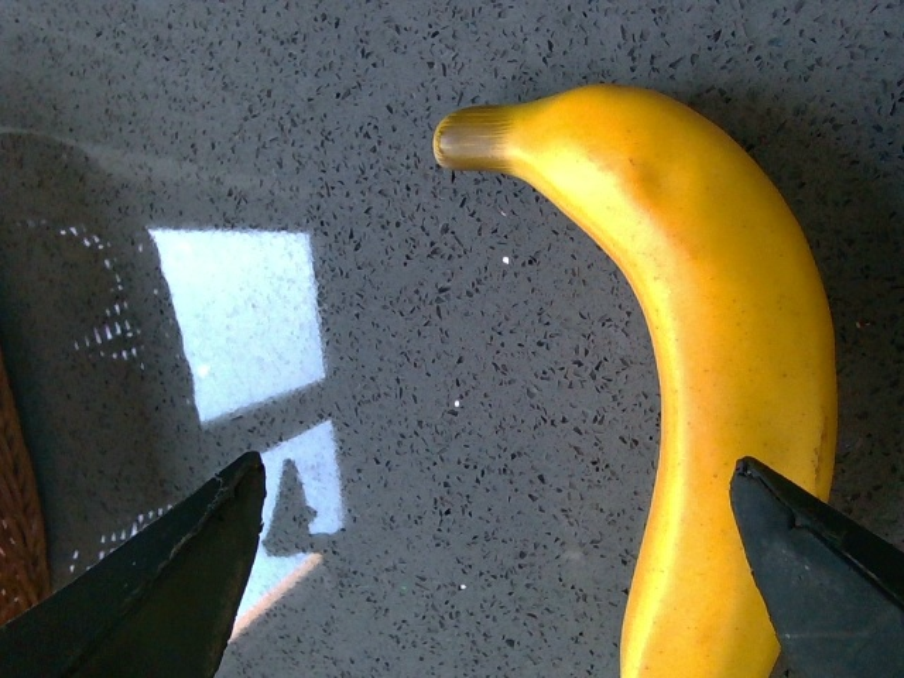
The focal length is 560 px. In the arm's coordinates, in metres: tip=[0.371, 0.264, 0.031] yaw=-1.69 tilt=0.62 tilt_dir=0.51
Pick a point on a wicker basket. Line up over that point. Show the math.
Wicker basket: pixel (23, 547)
Going straight down, the gripper lands at: (576, 410)
Offset right in the image ~ -0.259 m
Offset up in the image ~ -0.084 m
Image right, in the arm's axes = (cos(yaw), sin(yaw)) = (cos(-1.69), sin(-1.69)) = (-0.119, -0.993)
Image up, in the arm's axes = (-sin(yaw), cos(yaw)) = (0.993, -0.119)
Move = offset right * image right + offset up * image up = -0.259 * (-0.119, -0.993) + (-0.084) * (0.993, -0.119) = (-0.053, 0.267) m
New position = tip + move = (0.371, 0.264) + (-0.053, 0.267) = (0.318, 0.531) m
Length of the move = sqrt((-0.053)**2 + 0.267**2) = 0.272 m
Lined up already (within 0.02 m)? 0.272 >= 0.02, so no
